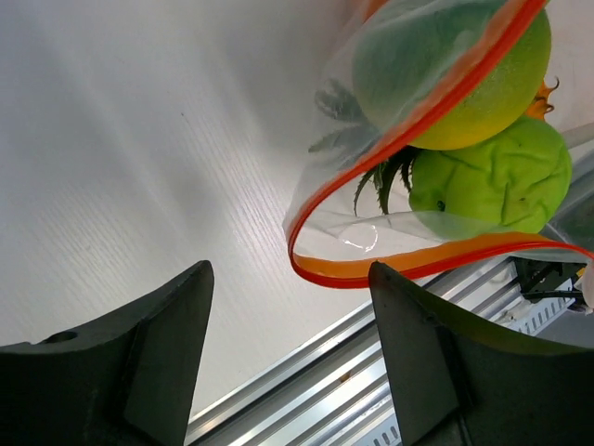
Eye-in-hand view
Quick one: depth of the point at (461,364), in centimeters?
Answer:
7.0 centimeters
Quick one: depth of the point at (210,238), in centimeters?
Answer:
27.4 centimeters
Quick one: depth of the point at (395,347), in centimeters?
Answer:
11.5 centimeters
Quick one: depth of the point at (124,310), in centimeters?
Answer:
9.4 centimeters
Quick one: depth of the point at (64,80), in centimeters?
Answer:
22.4 centimeters
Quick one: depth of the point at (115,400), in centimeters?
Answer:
6.8 centimeters
